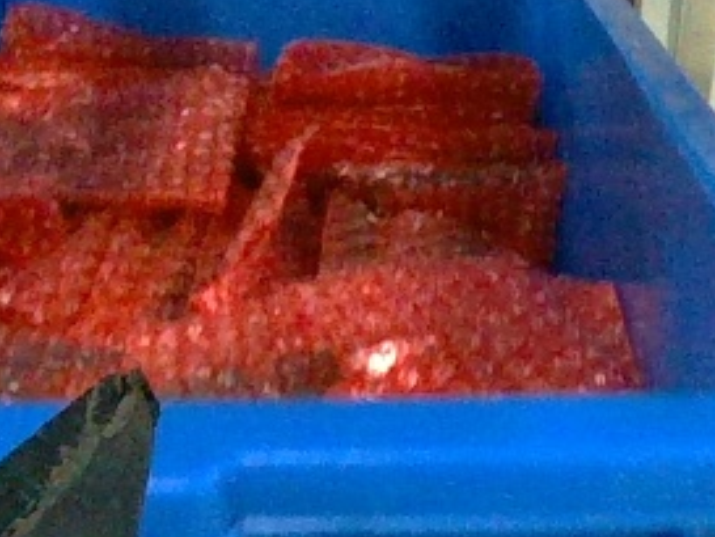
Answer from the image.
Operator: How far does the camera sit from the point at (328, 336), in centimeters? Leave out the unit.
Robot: 33
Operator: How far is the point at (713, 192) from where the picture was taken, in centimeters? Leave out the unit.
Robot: 25
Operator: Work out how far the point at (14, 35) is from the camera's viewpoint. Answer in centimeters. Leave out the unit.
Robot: 57
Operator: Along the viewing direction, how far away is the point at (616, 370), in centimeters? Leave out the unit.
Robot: 31
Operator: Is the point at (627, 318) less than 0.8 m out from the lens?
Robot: yes
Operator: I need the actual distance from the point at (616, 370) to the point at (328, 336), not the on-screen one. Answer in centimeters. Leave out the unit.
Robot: 9
